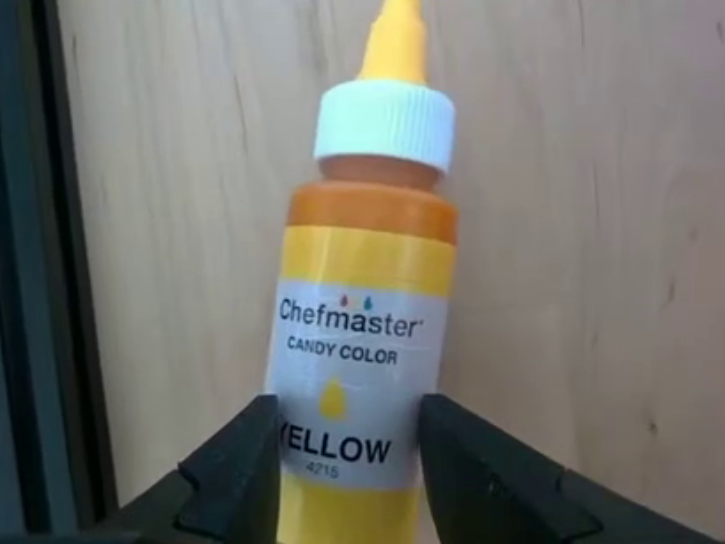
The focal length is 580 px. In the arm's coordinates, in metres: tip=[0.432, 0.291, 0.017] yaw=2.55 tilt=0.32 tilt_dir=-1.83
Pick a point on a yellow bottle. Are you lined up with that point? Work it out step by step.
Yellow bottle: at (362, 355)
Where the gripper would land: (348, 415)
Error right in the image ~ 0.002 m
Error up in the image ~ 0.013 m
Image right, in the arm's axes = (cos(yaw), sin(yaw)) = (cos(2.55), sin(2.55)) = (-0.830, 0.558)
Image up, in the arm's axes = (-sin(yaw), cos(yaw)) = (-0.558, -0.830)
Move = error right * image right + error up * image up = 0.002 * (-0.830, 0.558) + 0.013 * (-0.558, -0.830) = (-0.009, -0.010) m
New position = tip + move = (0.432, 0.291) + (-0.009, -0.010) = (0.423, 0.281) m
Length of the move = sqrt((-0.009)**2 + (-0.010)**2) = 0.013 m
Lined up (within 0.02 m)? 0.013 < 0.02, so yes
